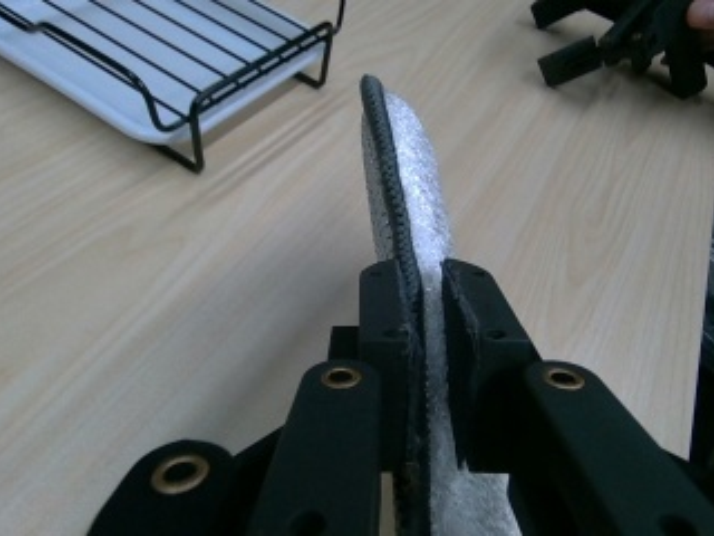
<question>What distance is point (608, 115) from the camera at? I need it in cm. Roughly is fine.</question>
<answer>I'd say 36 cm.</answer>
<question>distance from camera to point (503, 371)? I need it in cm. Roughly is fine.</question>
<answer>Depth: 8 cm.</answer>
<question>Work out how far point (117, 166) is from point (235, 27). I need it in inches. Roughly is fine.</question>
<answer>Roughly 6 in.</answer>
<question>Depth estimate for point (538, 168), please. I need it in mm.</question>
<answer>Estimated at 300 mm.</answer>
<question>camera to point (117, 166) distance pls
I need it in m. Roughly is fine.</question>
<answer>About 0.24 m from the camera.</answer>
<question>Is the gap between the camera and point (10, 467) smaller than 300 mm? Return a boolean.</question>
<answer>True</answer>
